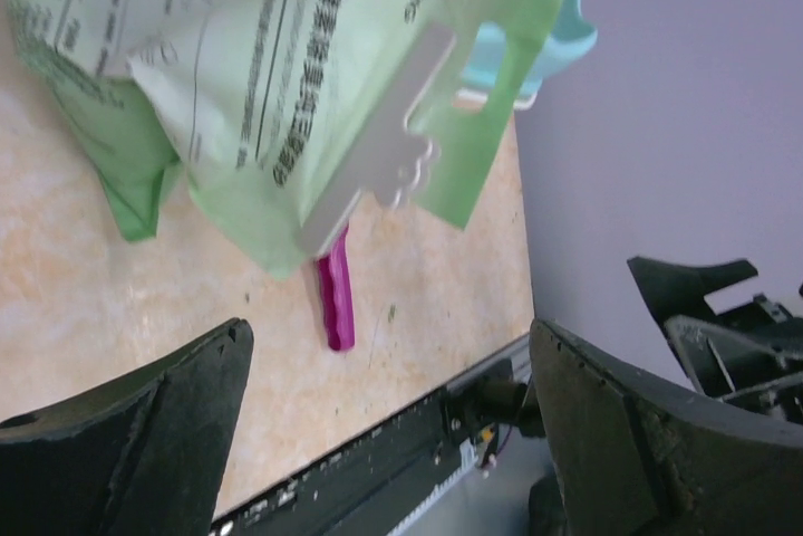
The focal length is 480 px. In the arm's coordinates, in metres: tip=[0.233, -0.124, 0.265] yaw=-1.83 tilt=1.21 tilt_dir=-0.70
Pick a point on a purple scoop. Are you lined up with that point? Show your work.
Purple scoop: pixel (334, 284)
Where the gripper would land if lowered vertically: (100, 333)
Error right in the picture ~ 0.190 m
Error up in the picture ~ 0.047 m
Picture right, in the arm's axes = (cos(yaw), sin(yaw)) = (cos(-1.83), sin(-1.83)) = (-0.256, -0.967)
Picture up, in the arm's axes = (-sin(yaw), cos(yaw)) = (0.967, -0.256)
Move = error right * picture right + error up * picture up = 0.190 * (-0.256, -0.967) + 0.047 * (0.967, -0.256) = (-0.003, -0.196) m
Target = tip + move = (0.233, -0.124) + (-0.003, -0.196) = (0.230, -0.320) m
Distance to move = sqrt((-0.003)**2 + (-0.196)**2) = 0.196 m
Lined up (within 0.02 m)? 0.196 >= 0.02, so no
